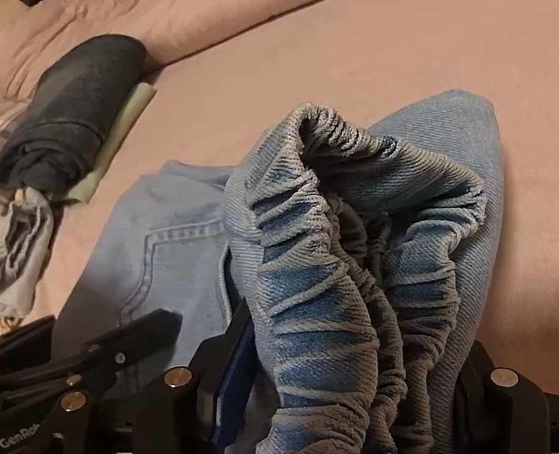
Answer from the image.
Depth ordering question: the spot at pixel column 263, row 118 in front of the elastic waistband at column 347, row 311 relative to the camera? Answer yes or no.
No.
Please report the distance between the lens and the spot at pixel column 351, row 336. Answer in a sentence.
From the viewpoint of this photo, the spot at pixel column 351, row 336 is 7.6 centimeters away.
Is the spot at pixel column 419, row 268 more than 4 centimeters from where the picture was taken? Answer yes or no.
Yes.
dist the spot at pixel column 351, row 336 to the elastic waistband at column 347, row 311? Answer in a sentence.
distance from the spot at pixel column 351, row 336 to the elastic waistband at column 347, row 311 is roughly 0.5 centimeters
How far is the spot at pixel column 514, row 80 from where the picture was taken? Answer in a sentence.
The spot at pixel column 514, row 80 is at a depth of 15.0 centimeters.
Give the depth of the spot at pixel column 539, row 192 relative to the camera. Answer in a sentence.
Along the camera's viewing axis, the spot at pixel column 539, row 192 is 11.8 centimeters out.
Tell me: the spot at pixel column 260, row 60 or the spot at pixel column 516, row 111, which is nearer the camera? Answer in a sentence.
Comparing the spot at pixel column 260, row 60 with the spot at pixel column 516, row 111, the nearer to the camera is the spot at pixel column 516, row 111.
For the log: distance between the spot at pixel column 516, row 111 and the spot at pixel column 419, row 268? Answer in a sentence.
The 3D distance between the spot at pixel column 516, row 111 and the spot at pixel column 419, row 268 comes to 11.0 centimeters.
